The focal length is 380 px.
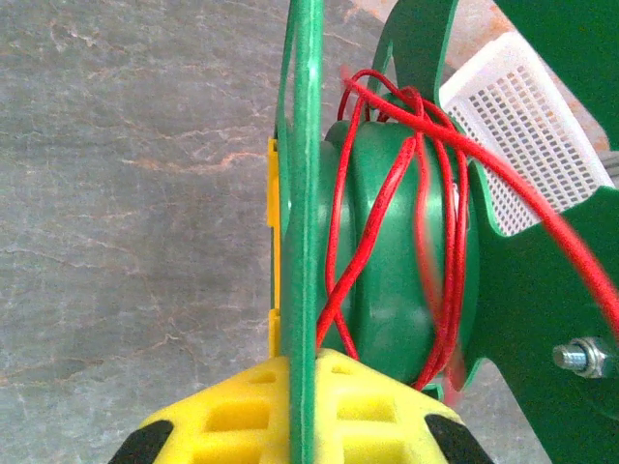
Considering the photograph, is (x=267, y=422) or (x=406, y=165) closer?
(x=267, y=422)

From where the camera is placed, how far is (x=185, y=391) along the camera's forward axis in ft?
1.135

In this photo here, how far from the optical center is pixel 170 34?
386 millimetres

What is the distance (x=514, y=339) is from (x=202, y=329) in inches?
11.96

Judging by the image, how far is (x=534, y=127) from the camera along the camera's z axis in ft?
1.740

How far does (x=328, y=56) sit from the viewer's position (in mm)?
471

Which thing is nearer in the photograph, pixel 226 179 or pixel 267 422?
pixel 267 422

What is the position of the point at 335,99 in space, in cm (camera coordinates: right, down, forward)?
(3.7, -16.4, 46.6)

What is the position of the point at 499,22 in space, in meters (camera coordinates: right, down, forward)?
(0.256, -0.277, 0.495)

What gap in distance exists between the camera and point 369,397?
71 millimetres

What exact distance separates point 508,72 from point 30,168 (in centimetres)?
56.0

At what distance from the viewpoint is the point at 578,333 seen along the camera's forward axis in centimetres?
8.8

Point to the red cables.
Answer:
(387, 194)

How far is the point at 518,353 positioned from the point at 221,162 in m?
0.337

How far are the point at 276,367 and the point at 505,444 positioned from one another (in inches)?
22.73

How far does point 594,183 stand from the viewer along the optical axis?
533 millimetres

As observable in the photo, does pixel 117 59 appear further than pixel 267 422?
Yes

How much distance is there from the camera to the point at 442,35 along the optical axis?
0.481 feet
